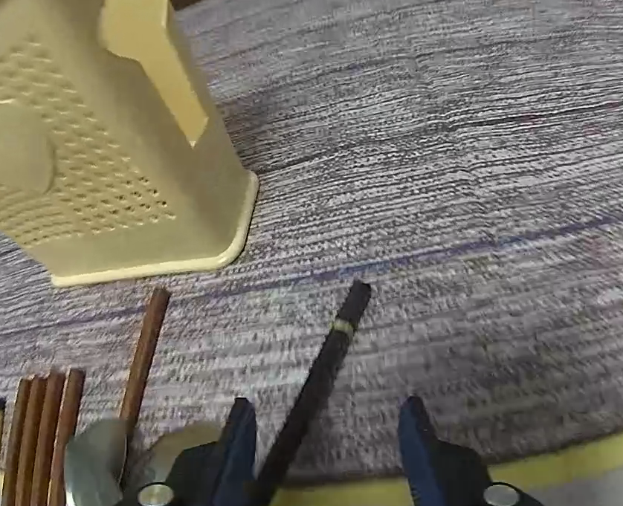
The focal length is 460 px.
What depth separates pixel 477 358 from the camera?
0.489 feet

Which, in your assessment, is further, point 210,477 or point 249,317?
point 249,317

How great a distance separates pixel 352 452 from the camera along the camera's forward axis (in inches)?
5.64

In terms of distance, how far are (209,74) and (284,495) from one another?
1.044 ft

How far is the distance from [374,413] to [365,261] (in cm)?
6.5

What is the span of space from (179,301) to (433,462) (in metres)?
0.153

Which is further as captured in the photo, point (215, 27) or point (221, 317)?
point (215, 27)

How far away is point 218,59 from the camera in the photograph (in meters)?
0.363

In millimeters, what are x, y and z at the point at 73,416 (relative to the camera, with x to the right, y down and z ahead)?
(-113, 74, 184)

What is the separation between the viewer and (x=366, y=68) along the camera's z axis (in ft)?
0.921

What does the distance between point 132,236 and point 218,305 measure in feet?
0.173

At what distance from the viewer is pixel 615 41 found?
0.766ft

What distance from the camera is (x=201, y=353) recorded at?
187 millimetres

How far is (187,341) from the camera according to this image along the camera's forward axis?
19.3 centimetres

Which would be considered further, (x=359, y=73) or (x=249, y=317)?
(x=359, y=73)

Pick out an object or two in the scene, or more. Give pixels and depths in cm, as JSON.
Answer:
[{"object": "cream perforated utensil holder", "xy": [67, 149], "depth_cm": 15.6}]

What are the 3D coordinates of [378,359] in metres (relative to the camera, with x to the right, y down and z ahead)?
(0.024, 0.038, 0.161)

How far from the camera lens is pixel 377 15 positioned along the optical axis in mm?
330
